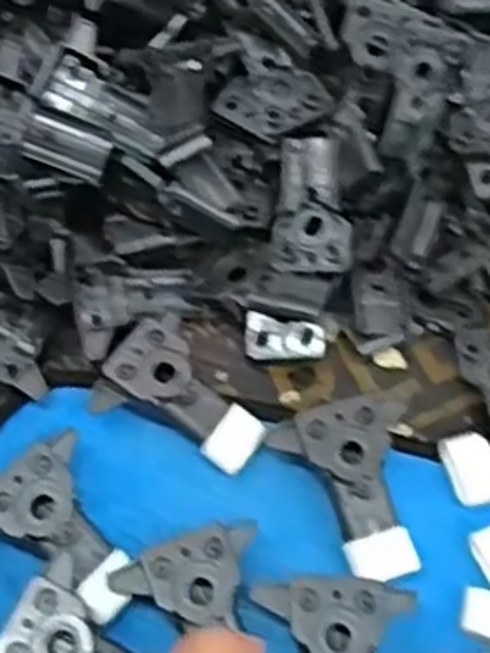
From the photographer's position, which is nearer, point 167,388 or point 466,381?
point 167,388

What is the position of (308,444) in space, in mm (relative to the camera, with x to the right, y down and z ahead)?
(24, 45, 412)

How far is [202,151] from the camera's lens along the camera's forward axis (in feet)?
1.519

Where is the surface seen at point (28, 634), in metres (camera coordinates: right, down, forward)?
(-0.077, 0.108, 0.371)

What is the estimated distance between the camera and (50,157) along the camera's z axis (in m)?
0.414

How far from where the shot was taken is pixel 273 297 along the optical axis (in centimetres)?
44.9

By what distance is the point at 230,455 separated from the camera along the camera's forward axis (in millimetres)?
418

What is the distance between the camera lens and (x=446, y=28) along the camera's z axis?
45.5cm

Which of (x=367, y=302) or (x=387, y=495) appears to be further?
(x=367, y=302)

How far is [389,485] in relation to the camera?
0.427m

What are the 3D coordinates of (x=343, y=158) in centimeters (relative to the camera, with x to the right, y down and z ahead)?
(4.3, -7.4, 44.8)

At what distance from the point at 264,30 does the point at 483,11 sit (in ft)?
0.321

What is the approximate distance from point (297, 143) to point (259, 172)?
26mm

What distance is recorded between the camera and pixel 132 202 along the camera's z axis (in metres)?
0.453

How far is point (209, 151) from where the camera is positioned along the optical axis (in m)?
0.467

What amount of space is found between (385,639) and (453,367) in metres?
0.120

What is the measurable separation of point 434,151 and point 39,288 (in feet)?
0.595

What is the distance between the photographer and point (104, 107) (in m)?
0.422

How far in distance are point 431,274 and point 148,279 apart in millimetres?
122

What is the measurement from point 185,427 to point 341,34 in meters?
0.192
